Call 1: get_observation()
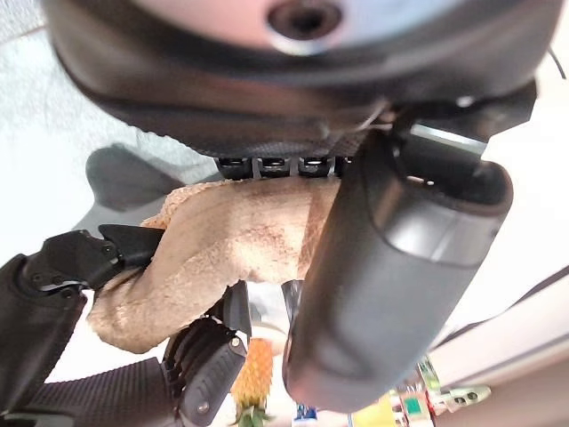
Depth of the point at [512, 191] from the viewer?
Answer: Maybe 2.6 inches.
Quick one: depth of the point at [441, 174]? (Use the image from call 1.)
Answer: 2.4 inches, roughly.
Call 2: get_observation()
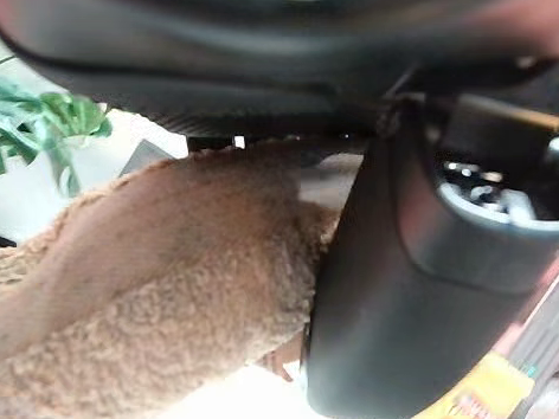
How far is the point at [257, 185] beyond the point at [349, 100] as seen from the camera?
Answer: Close to 1.0 inches.
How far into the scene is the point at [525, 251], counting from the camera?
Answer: Maybe 2.3 inches.
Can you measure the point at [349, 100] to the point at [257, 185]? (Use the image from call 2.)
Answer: That's roughly 1.3 inches.
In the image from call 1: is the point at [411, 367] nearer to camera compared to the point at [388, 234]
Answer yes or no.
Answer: no
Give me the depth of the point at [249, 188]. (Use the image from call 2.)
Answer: 3.5 inches from the camera.
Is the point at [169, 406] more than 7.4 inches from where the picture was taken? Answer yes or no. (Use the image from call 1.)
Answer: no
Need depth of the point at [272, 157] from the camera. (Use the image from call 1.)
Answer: 3.4 inches from the camera.
